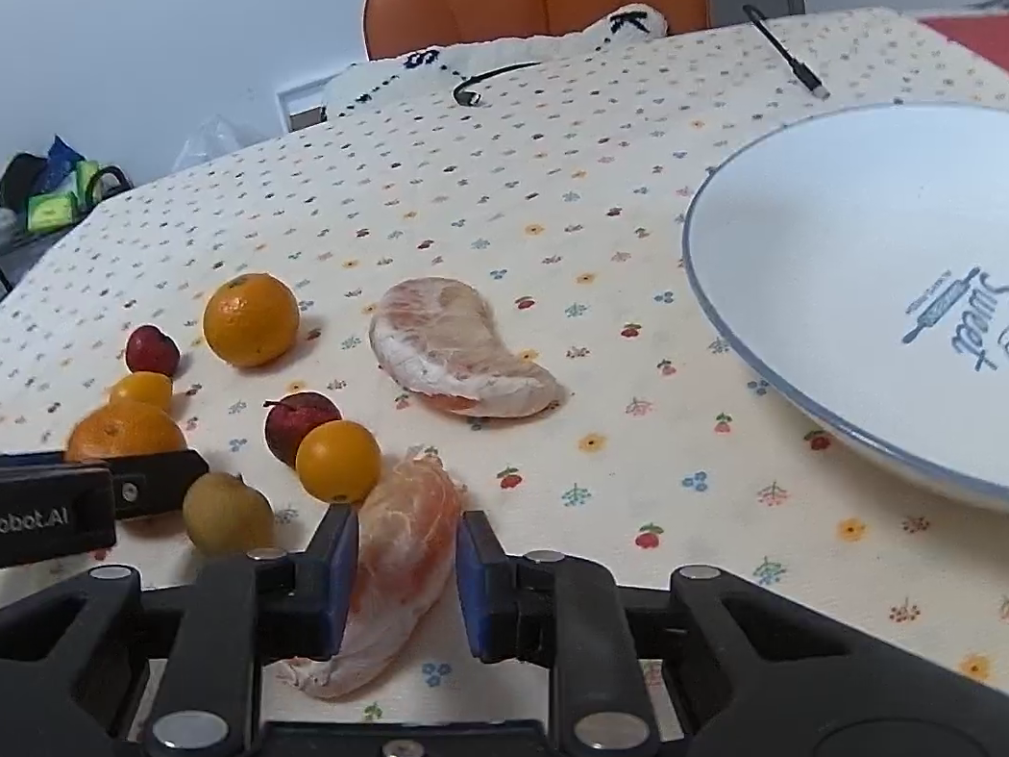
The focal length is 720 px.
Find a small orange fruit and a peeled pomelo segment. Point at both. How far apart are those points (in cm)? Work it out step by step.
Small orange fruit: pixel (251, 314), depth ≈ 28.0 cm
Peeled pomelo segment: pixel (438, 344), depth ≈ 23.7 cm
Gap in the image plane ≈ 7.3 cm
Depth gap = 28.0 - 23.7 = 4.3 cm
Straight-line distance = √(gap in the image plane² + depth gap²) = √(7.3² + 4.3²) = 8.5 cm
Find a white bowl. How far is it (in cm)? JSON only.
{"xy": [935, 275], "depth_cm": 19.7}
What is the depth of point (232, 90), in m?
1.76
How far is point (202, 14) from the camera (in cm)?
163.7
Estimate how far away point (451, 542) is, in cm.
15.9
